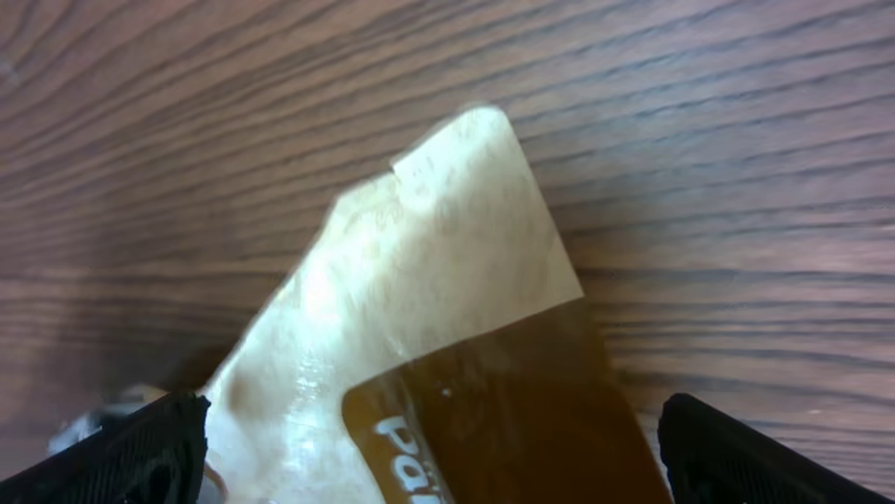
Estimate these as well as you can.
From where the picture was taken, the brown-and-cream snack bag seen at 411,387 is about 15.2 cm away.
With respect to the gripper tips, the lateral displacement of the brown-and-cream snack bag seen at 411,387 is 1.1 cm to the left.
